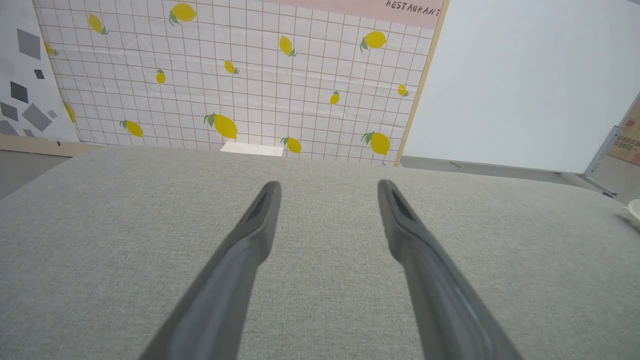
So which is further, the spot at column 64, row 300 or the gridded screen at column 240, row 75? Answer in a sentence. Between the spot at column 64, row 300 and the gridded screen at column 240, row 75, the greater distance from the camera belongs to the gridded screen at column 240, row 75.
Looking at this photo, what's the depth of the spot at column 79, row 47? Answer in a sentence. From the look of it, the spot at column 79, row 47 is 29.5 inches from the camera.
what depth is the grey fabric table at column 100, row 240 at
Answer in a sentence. The grey fabric table at column 100, row 240 lies at roughly 9.2 inches from the camera.
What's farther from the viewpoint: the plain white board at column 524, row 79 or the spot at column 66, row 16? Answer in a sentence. For the plain white board at column 524, row 79 versus the spot at column 66, row 16, the deeper object is the plain white board at column 524, row 79.
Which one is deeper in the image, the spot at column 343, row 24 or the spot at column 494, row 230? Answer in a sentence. Comparing the spot at column 494, row 230 with the spot at column 343, row 24, the object at greater depth is the spot at column 343, row 24.
